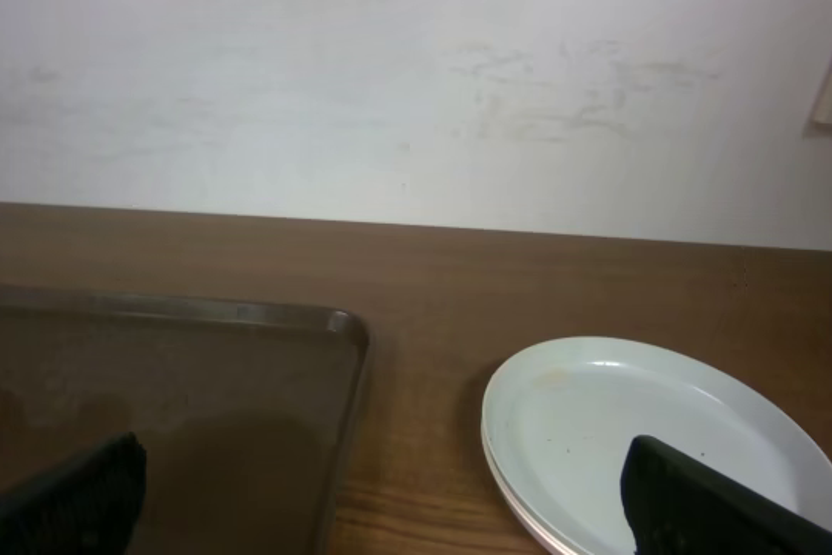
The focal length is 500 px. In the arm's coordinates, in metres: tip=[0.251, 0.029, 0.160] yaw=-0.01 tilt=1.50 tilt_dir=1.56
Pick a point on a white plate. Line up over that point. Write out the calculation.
White plate: pixel (589, 392)
Spot straight below the gripper: below the picture
Gap right in the picture ≈ 0.140 m
Gap up in the picture ≈ 0.197 m
Picture right, in the arm's axes = (cos(yaw), sin(yaw)) = (cos(-0.01), sin(-0.01)) = (1.000, -0.010)
Picture up, in the arm's axes = (-sin(yaw), cos(yaw)) = (0.010, 1.000)
Move = gap right * picture right + gap up * picture up = 0.140 * (1.000, -0.010) + 0.197 * (0.010, 1.000) = (0.142, 0.196) m
New position = tip + move = (0.251, 0.029) + (0.142, 0.196) = (0.393, 0.225) m
Length of the move = sqrt(0.142^2 + 0.196^2) = 0.242 m
Lined up already (within 0.02 m)? 0.242 >= 0.02, so no
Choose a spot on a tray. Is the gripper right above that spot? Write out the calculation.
Tray: pixel (37, 370)
Spot straight below the gripper: below the picture
Gap right in the picture ≈ -0.269 m
Gap up in the picture ≈ 0.233 m
Picture right, in the arm's axes = (cos(yaw), sin(yaw)) = (cos(-0.01), sin(-0.01)) = (1.000, -0.010)
Picture up, in the arm's axes = (-sin(yaw), cos(yaw)) = (0.010, 1.000)
Move = gap right * picture right + gap up * picture up = -0.269 * (1.000, -0.010) + 0.233 * (0.010, 1.000) = (-0.267, 0.236) m
New position = tip + move = (0.251, 0.029) + (-0.267, 0.236) = (-0.016, 0.265) m
Length of the move = sqrt((-0.267)^2 + 0.236^2) = 0.356 m
Lined up (within 0.02 m)? 0.356 >= 0.02, so no
